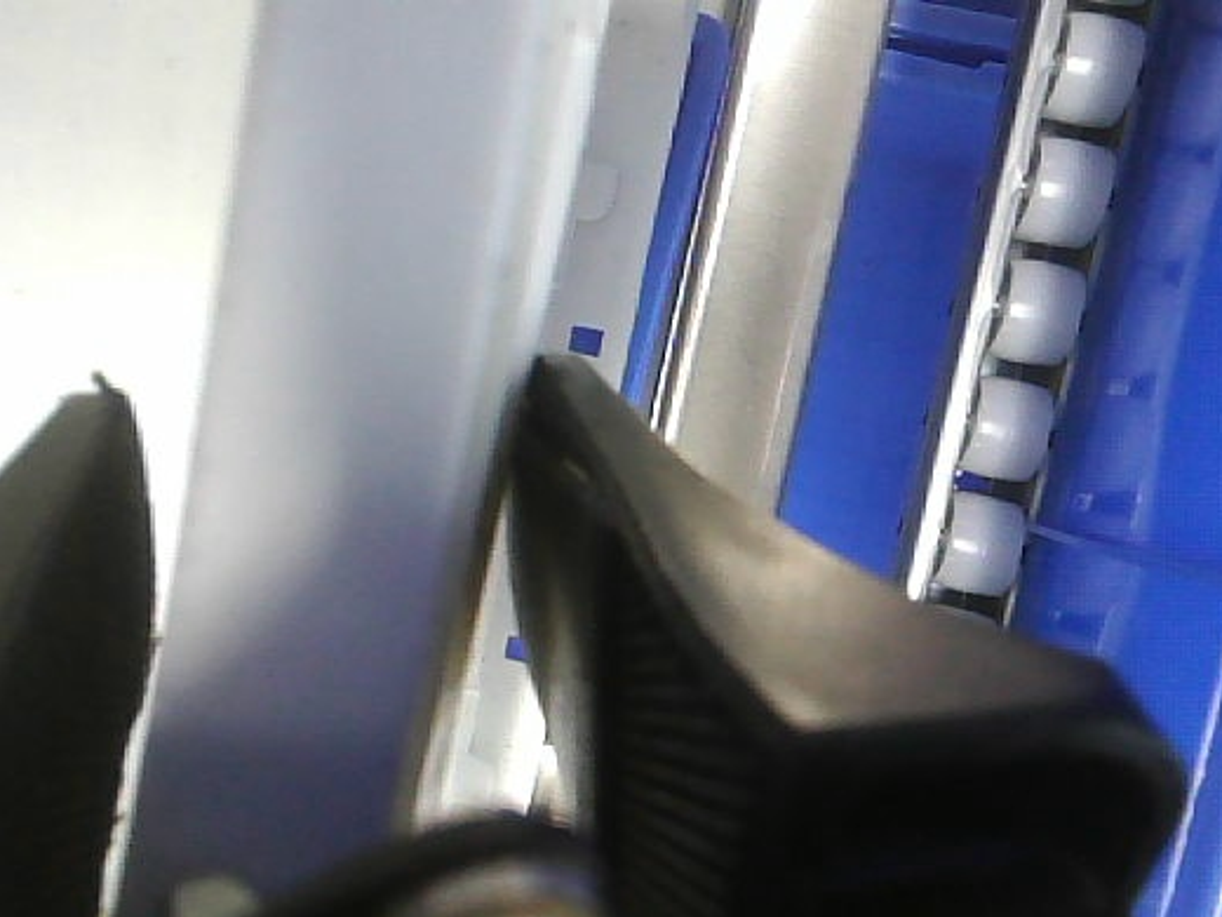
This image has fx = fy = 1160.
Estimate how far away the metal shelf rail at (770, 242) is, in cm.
26.9
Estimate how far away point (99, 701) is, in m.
0.097
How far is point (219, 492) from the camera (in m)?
0.092
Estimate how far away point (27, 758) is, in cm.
7.8
